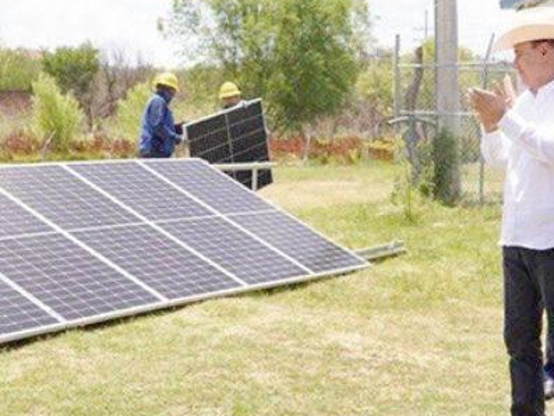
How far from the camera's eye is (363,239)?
1352 cm

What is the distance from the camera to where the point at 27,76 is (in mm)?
60386

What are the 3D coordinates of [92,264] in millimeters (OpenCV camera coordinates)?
(-1385, 424, 8870)

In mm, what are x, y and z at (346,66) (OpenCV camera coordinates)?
(2419, -4980, 42529)

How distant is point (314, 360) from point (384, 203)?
989cm

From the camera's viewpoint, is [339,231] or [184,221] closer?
[184,221]

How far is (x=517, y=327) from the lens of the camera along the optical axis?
5401 mm

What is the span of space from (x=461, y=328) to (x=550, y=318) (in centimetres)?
338

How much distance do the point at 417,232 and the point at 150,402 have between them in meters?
7.90

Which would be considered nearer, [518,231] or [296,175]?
[518,231]

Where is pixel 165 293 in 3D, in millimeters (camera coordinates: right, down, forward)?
(-836, 642, 8860)

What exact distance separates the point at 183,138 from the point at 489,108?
9.66m

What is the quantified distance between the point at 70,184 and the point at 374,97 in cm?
3665

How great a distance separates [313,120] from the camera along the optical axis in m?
42.9

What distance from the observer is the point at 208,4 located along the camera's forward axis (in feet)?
139

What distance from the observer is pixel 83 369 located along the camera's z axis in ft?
23.4

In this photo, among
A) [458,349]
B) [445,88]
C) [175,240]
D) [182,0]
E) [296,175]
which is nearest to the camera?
[458,349]

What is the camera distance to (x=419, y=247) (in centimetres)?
1259

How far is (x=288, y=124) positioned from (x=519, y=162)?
36.9 metres

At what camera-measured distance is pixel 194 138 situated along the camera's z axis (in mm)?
14748

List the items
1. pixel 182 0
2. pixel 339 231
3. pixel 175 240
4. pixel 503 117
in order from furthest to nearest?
pixel 182 0 → pixel 339 231 → pixel 175 240 → pixel 503 117

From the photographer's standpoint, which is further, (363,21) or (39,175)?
(363,21)

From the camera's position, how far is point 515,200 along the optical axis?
5328mm
